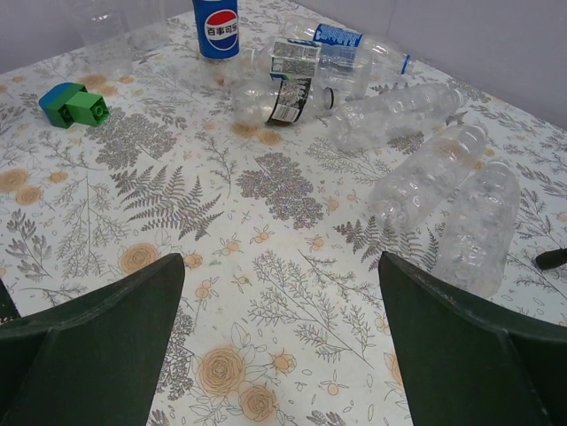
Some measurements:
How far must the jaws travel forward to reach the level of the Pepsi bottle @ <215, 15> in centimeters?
about 40.3 centimeters
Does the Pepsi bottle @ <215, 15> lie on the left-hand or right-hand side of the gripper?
left
